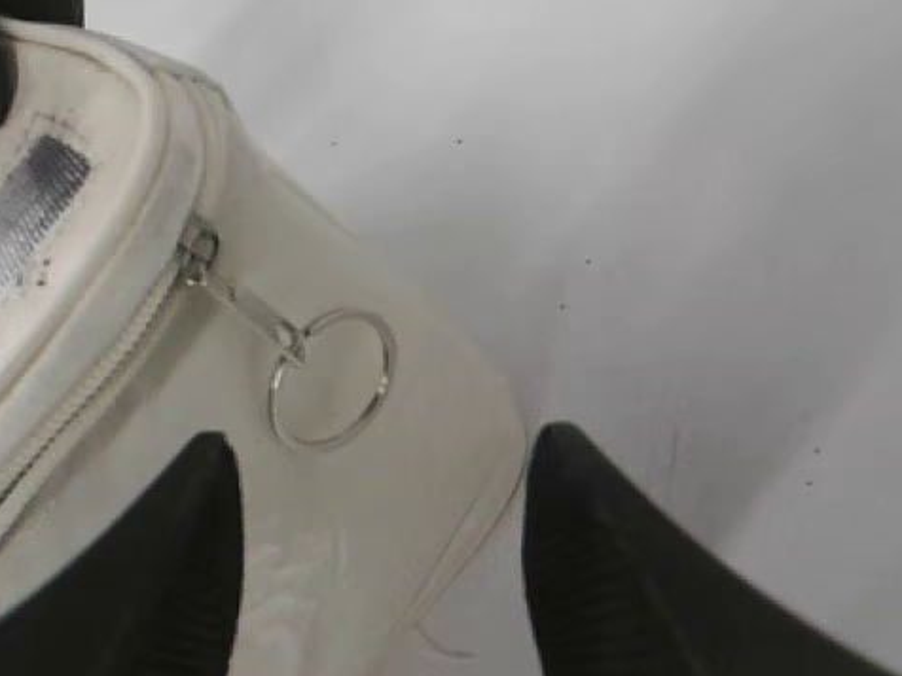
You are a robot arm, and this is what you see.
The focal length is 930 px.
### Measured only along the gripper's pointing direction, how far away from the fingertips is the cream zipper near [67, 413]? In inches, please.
Approx. 0.6 in.

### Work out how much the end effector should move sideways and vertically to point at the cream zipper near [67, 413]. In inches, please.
Left: 1.7 in; up: 0.3 in.

